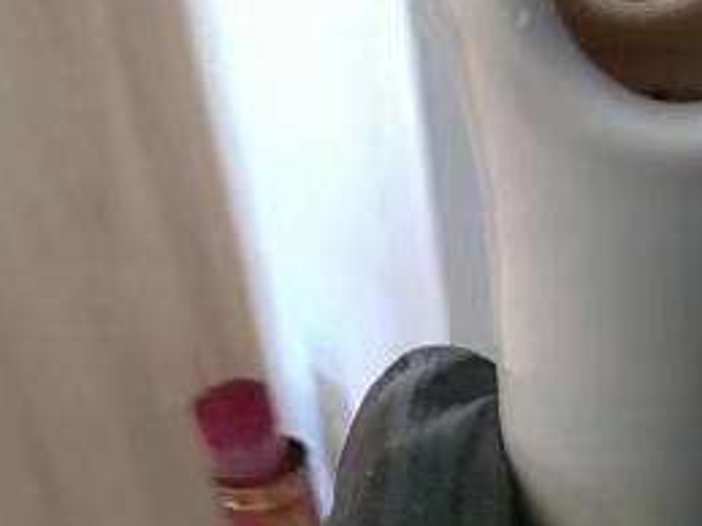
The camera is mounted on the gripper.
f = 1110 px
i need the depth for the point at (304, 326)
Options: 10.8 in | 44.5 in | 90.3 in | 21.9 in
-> 44.5 in
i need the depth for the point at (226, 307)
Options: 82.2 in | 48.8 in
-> 48.8 in
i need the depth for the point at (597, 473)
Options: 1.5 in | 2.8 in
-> 2.8 in
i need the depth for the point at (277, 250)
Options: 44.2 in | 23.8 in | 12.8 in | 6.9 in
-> 44.2 in
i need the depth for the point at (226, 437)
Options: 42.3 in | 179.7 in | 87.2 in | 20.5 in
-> 42.3 in
